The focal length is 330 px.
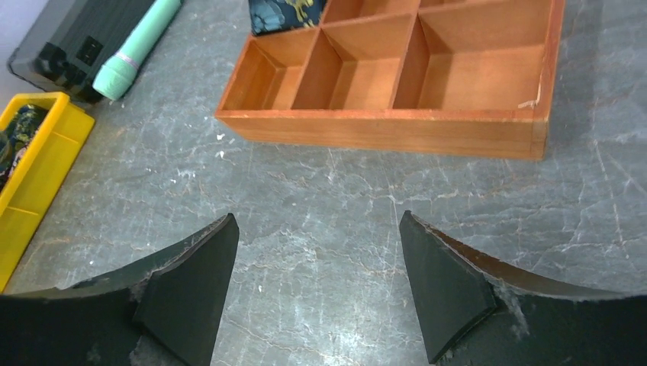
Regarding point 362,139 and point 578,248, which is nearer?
point 578,248

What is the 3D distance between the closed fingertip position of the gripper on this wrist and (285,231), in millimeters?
133

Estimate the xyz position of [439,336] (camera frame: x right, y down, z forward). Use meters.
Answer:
(0.037, 0.047, 0.102)

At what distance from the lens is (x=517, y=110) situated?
0.173 metres

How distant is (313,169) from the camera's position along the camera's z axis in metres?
0.289

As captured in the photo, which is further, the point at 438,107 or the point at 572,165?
the point at 438,107

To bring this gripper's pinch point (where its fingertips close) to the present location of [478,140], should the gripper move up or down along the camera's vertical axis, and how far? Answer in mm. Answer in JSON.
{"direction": "up", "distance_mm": 44}

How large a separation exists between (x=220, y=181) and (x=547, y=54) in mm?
288

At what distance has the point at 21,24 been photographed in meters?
0.636

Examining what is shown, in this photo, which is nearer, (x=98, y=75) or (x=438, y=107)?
(x=438, y=107)

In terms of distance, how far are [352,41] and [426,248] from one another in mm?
222

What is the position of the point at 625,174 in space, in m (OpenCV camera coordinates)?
(0.168, -0.005, 0.181)

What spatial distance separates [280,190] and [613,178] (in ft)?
0.760

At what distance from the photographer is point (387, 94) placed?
27.6cm

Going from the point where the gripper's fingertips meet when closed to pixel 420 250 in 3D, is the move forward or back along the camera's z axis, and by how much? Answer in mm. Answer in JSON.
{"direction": "back", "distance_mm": 29}

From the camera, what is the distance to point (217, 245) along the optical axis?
120mm

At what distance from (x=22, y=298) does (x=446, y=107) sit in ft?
0.825

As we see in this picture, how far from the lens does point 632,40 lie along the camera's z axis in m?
0.205

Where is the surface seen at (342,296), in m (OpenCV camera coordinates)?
(0.015, 0.080, 0.233)

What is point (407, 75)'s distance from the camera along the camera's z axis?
0.231 m

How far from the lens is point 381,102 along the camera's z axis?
276mm

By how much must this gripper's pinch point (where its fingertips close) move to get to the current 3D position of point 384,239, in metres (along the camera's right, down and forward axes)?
(0.046, 0.023, 0.084)

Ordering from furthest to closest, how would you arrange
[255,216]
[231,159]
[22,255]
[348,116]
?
[22,255] → [231,159] → [255,216] → [348,116]

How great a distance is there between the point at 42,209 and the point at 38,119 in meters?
0.181

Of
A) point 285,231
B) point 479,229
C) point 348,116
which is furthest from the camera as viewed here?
point 285,231

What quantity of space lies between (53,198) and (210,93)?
0.333 metres

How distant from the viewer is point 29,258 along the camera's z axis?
0.485 m
